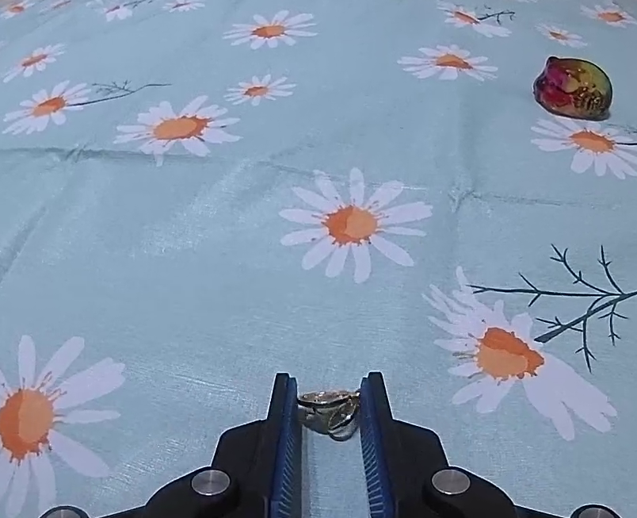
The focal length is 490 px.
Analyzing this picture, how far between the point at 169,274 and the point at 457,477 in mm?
117

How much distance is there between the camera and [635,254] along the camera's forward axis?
15.6cm

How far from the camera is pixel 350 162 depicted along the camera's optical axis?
19.8 centimetres

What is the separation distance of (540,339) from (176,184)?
0.148 metres

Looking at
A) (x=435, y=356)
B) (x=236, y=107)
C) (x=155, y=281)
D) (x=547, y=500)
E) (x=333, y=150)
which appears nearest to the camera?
(x=547, y=500)

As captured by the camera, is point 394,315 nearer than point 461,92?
Yes

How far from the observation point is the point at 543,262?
156mm

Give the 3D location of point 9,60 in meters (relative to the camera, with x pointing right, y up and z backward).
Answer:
(-0.257, 0.166, -0.322)

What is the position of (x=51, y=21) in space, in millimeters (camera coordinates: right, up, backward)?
(-261, 233, -384)

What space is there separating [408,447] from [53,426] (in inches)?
3.91

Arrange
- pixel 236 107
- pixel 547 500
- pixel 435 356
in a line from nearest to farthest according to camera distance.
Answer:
pixel 547 500 → pixel 435 356 → pixel 236 107

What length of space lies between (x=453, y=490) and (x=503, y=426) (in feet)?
0.166

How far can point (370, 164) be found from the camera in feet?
0.646

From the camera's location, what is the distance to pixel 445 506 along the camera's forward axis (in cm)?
7.2

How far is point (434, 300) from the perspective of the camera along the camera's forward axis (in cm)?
14.9

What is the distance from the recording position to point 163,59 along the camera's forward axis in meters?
0.284

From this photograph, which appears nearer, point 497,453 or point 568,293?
point 497,453

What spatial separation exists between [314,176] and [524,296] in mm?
93

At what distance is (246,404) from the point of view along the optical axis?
4.98 inches

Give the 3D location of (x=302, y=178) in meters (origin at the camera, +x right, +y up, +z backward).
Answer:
(-0.006, 0.032, -0.192)

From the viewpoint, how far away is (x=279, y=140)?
0.211 meters

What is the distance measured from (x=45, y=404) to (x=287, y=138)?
0.147 m

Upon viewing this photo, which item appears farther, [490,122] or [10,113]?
[10,113]
